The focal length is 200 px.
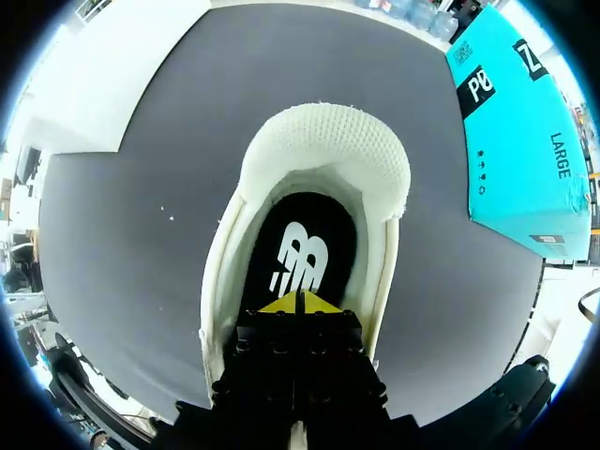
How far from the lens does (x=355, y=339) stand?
0.071 m

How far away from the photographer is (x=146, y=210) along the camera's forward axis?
0.489 feet

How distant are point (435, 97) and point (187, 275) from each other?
0.330m

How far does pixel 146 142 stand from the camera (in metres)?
0.152

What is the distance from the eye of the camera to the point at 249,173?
65mm

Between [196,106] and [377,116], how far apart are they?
0.586ft

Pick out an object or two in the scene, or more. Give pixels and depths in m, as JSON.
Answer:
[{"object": "dark insole", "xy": [300, 254], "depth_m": 0.117}]

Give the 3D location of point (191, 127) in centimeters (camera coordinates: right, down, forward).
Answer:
(-10.5, -8.9, 15.4)

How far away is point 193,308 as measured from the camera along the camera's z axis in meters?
0.147

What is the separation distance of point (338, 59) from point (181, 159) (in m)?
0.195

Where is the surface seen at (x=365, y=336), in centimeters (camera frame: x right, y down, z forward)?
(2.9, 5.3, 7.7)

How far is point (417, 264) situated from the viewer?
157 mm

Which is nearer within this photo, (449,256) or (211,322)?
(211,322)

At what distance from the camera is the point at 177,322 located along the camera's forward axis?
146 millimetres

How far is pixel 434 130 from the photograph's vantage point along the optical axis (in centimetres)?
16.3

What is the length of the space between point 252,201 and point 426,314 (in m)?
0.195
